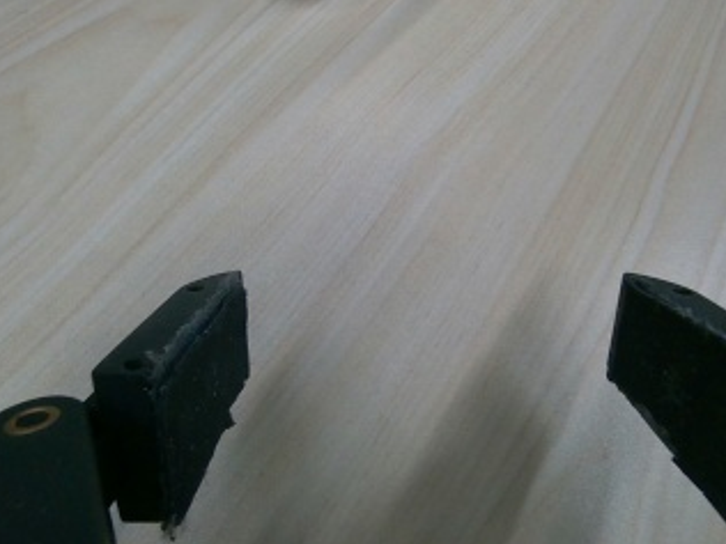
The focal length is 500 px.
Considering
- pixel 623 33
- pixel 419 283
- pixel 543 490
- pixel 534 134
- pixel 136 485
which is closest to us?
pixel 136 485

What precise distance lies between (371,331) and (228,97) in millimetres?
86

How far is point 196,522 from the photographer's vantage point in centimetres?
10.5

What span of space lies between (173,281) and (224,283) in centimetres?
5.0

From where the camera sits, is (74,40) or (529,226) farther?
(74,40)

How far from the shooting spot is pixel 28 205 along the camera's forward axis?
0.135m

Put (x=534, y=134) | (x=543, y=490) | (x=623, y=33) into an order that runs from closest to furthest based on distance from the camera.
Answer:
(x=543, y=490) < (x=534, y=134) < (x=623, y=33)

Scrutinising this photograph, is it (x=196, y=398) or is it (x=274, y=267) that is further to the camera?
(x=274, y=267)

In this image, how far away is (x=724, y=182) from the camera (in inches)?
5.78

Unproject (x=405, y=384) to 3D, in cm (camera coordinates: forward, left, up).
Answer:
(11.8, -1.0, -2.7)

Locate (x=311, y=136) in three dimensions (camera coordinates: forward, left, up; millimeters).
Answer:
(148, 15, 40)

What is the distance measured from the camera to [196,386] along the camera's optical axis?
72 millimetres

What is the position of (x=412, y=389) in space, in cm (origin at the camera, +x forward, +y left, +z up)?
(11.8, -1.2, -2.8)

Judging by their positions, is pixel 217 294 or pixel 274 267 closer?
pixel 217 294

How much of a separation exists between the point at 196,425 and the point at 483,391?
0.070 metres

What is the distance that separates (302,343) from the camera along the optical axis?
0.399 feet

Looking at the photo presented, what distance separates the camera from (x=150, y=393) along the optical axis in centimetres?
6.2

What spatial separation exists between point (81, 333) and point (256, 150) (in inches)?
2.61

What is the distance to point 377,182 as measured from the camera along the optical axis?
142 mm

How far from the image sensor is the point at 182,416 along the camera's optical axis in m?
0.069

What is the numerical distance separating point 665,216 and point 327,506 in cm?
12.1

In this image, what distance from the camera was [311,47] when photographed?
16.4 cm
